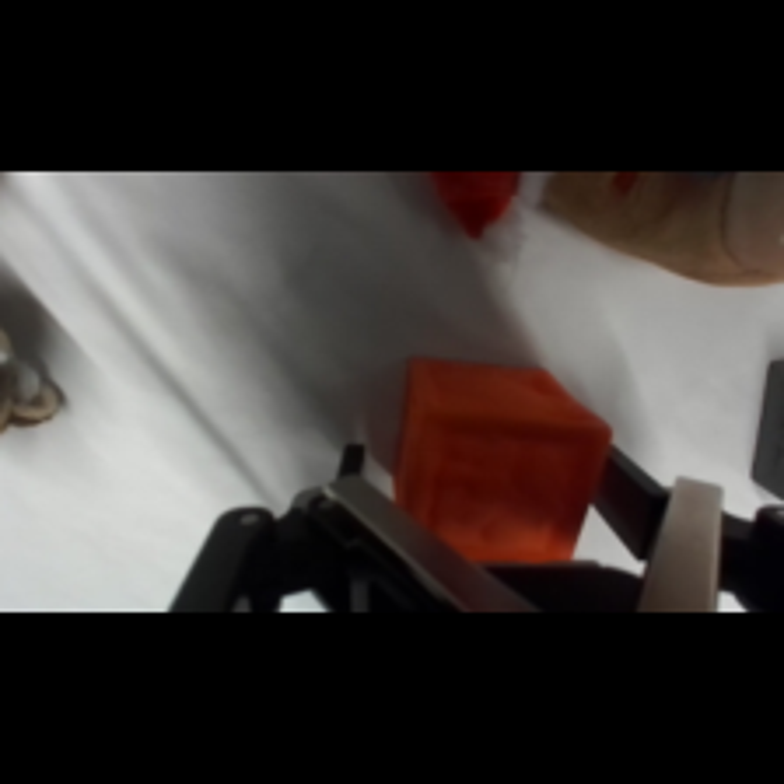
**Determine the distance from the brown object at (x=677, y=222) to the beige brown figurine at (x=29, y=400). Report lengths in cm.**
Estimated: 20.4 cm.

